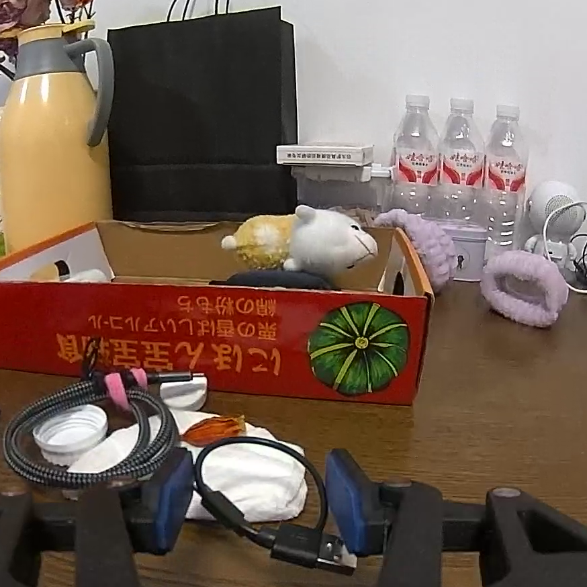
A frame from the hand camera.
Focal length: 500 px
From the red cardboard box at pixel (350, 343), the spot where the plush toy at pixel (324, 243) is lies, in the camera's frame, 0.8 cm left, 6.9 cm up and 5.3 cm forward.
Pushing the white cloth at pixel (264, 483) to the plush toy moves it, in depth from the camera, farther
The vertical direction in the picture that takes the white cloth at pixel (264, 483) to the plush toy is up.
